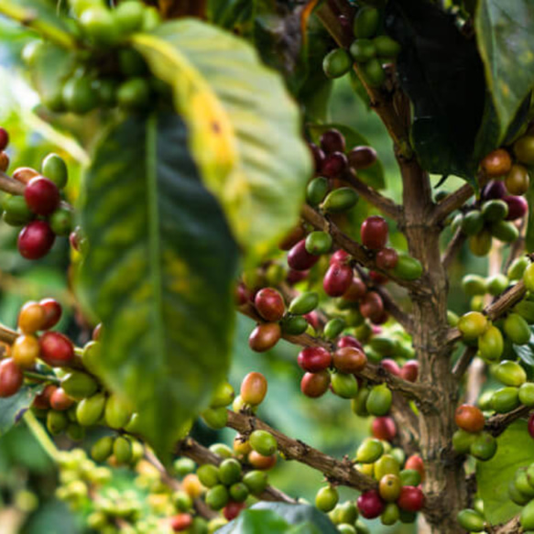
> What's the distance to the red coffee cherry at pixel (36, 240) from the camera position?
37.0 cm
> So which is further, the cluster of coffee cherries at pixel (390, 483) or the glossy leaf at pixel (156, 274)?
The cluster of coffee cherries
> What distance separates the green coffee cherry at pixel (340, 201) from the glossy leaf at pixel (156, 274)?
14.5 cm
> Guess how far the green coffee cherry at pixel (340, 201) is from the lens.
41.4 cm
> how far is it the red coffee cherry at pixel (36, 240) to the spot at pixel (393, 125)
16.2 cm
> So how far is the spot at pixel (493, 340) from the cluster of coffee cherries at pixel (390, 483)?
7.9 cm
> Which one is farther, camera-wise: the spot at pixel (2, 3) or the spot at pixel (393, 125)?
The spot at pixel (393, 125)
